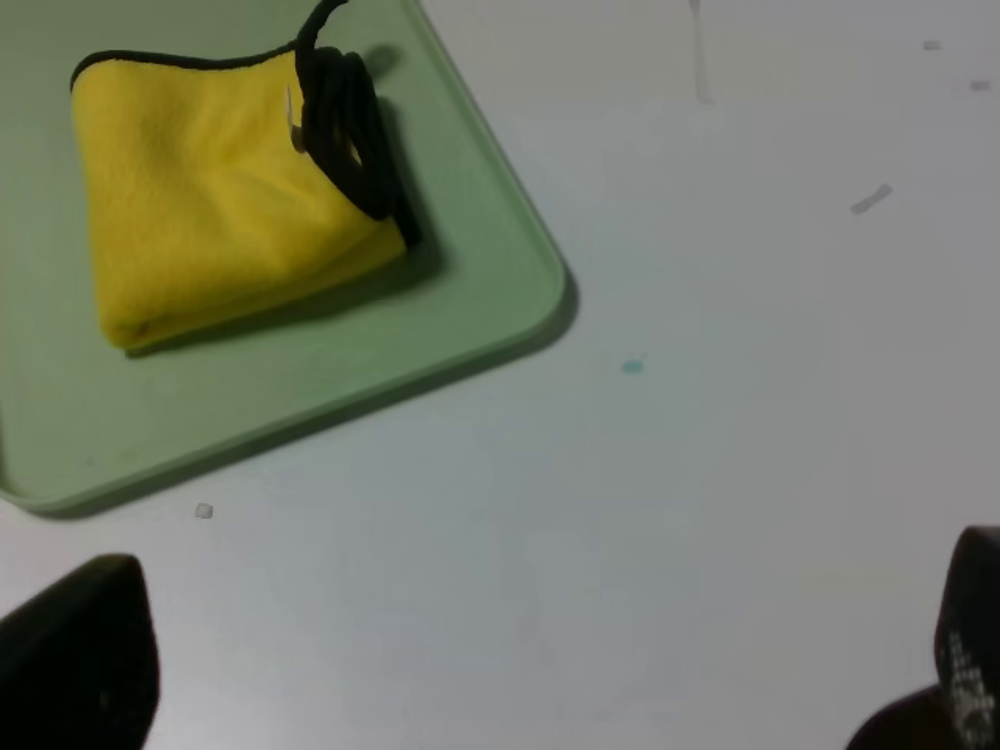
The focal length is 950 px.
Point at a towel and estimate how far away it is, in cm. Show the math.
Pixel: (217, 194)
Opposite edges: (87, 211), (381, 120)
Size in the image = sqrt((381 - 87)^2 + (211 - 120)^2) = 308 px
Actual size ≈ 14.4 cm
Depth = focal length * actual size / size in the image = 950 * 14.4 / 308 = 44.4 cm
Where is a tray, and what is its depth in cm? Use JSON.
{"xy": [467, 235], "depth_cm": 47.0}
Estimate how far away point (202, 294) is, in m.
0.420
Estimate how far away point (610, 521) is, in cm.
38.7
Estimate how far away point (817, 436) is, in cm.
40.0
